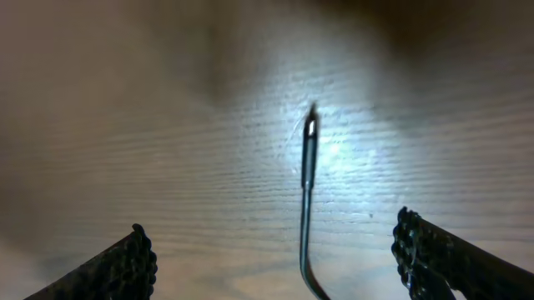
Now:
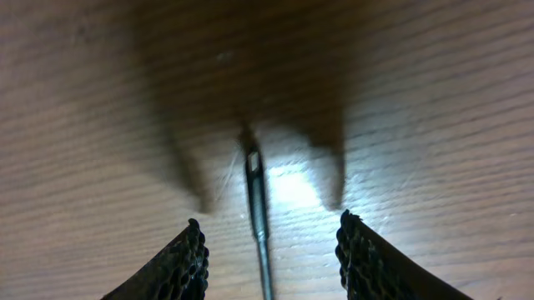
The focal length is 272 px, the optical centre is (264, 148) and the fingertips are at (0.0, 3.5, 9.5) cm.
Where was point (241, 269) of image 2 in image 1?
[286, 216]
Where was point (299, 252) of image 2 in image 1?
[333, 208]
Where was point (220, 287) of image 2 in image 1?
[267, 229]
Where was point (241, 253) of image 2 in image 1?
[288, 202]
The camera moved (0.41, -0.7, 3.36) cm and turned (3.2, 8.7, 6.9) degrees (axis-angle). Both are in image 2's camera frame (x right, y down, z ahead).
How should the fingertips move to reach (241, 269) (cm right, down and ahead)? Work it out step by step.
Same point in image 1: (286, 216)
Lens distortion: small
Without the rotation = (286, 216) rotated by (-3.2, -8.7, -6.9) degrees = (254, 231)
Shift in y = 231 - 269 = -38 px
Pixels from centre = 231 - 148 = 83 px
Depth = (focal length * move down - pixels from centre * move ahead) / shift = (272 * (-0.7) - 83 * 3.36) / (-38) = (-190.4 - 278.88) / (-38) = -469.28 / (-38) = 12.3 cm
Right of the camera = (x - centre x) * depth / focal length = (241 - 264) * 12.3 / 272 = -1.0 cm
Down from the camera = (y - centre y) * depth / focal length = (269 - 148) * 12.3 / 272 = 5.5 cm
Offset = (right, down, depth) - fingertips = (-1.0, 5.5, 12.3) - (0.0, 3.5, 9.5) = (-1.0, 2.0, 2.8) cm
Would closing now pinch that exact spot? no
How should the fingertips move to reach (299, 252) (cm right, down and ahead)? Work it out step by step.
Same point in image 1: (333, 208)
Lens distortion: small
Without the rotation = (333, 208) rotated by (-3.2, -8.7, -6.9) degrees = (298, 216)
Shift in y = 216 - 252 = -36 px
Pixels from centre = 216 - 148 = 68 px
Depth = (focal length * move down - pixels from centre * move ahead) / shift = (272 * (-0.7) - 68 * 3.36) / (-36) = (-190.4 - 228.48) / (-36) = -418.88 / (-36) = 11.6 cm
Right of the camera = (x - centre x) * depth / focal length = (299 - 264) * 11.6 / 272 = 1.5 cm
Down from the camera = (y - centre y) * depth / focal length = (252 - 148) * 11.6 / 272 = 4.4 cm
Offset = (right, down, depth) - fingertips = (1.5, 4.4, 11.6) - (0.0, 3.5, 9.5) = (1.5, 0.9, 2.1) cm
Would closing now pinch that exact spot? no
